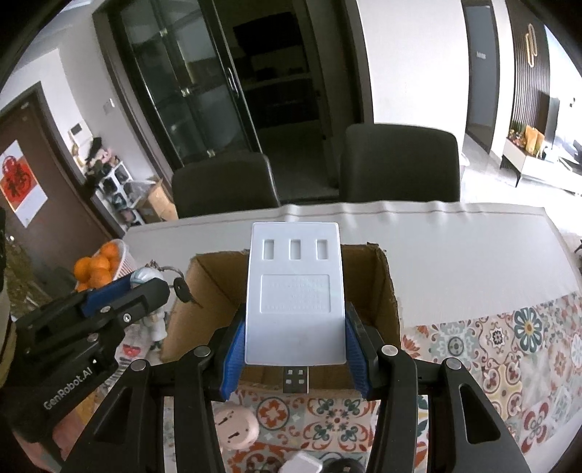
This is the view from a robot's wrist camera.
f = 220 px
From the lens, point (298, 125) is about 274cm away.
Of the two, point (459, 146) and point (273, 59), the farther is point (273, 59).
The straight-line distance between point (484, 236) and point (312, 64) is 130cm.
Seen from the camera, point (237, 218) lies at a depth of 55cm.
Point (137, 248) lies at a distance from point (298, 125) of about 280cm.
For point (484, 236) versus point (312, 64), the deeper object is point (312, 64).
Point (137, 248) sits 59cm from the camera.
